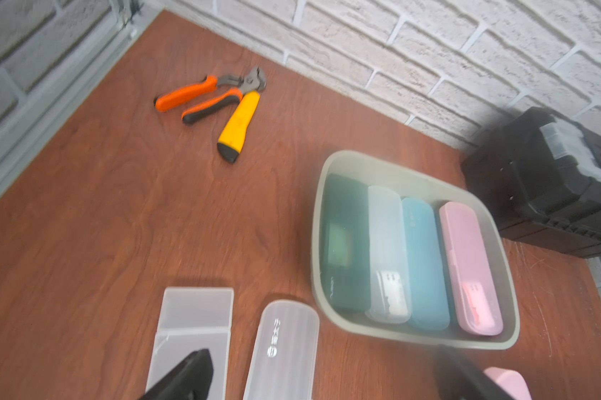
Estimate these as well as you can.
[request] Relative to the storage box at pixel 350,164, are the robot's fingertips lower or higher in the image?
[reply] The robot's fingertips are lower in the image.
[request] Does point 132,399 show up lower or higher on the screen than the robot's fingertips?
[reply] In the photo, point 132,399 appears lower than the robot's fingertips.
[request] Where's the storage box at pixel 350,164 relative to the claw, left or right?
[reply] Right, judging by the image.
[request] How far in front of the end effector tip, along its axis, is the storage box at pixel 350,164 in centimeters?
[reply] Something like 33.5 centimeters.
